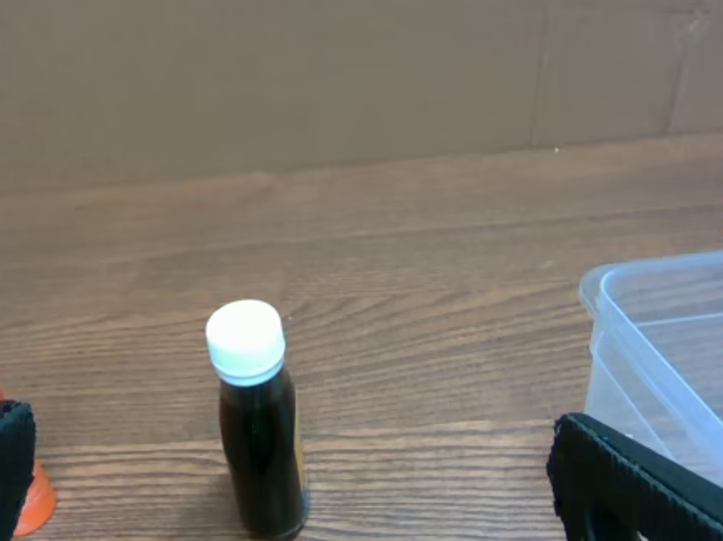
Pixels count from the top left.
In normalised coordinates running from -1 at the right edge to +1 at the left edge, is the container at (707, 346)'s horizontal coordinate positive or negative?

negative

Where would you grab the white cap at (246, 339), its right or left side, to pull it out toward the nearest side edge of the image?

left

